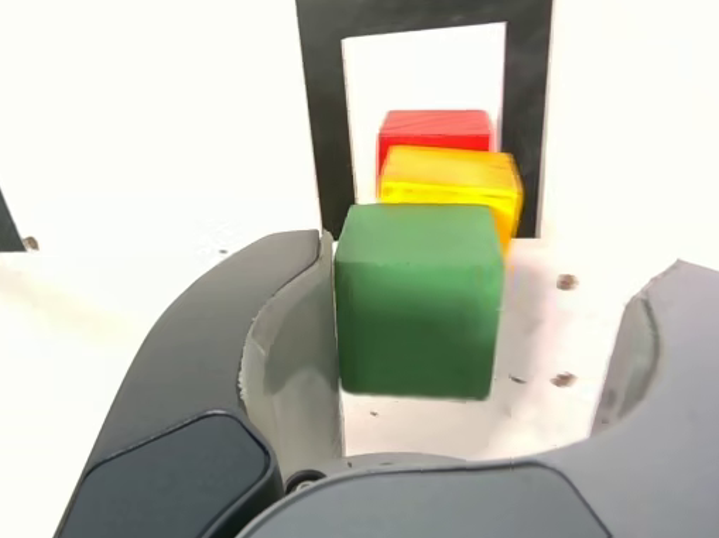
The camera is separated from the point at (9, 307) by 313 millimetres.
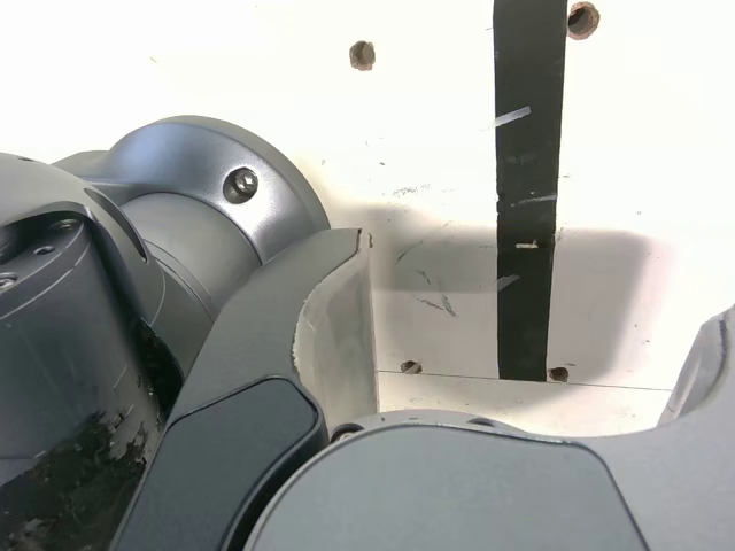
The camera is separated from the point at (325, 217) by 179 millimetres.
